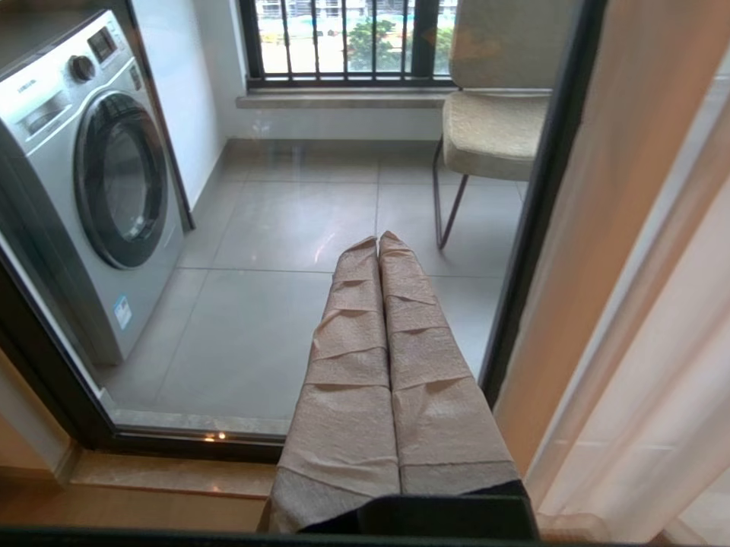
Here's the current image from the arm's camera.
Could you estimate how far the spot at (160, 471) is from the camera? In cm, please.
102.6
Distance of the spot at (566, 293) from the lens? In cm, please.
45.1
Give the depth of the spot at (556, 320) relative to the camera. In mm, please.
470
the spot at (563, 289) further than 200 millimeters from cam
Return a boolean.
true
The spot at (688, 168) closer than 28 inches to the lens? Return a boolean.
true
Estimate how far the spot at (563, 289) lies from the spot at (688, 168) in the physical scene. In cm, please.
13.9
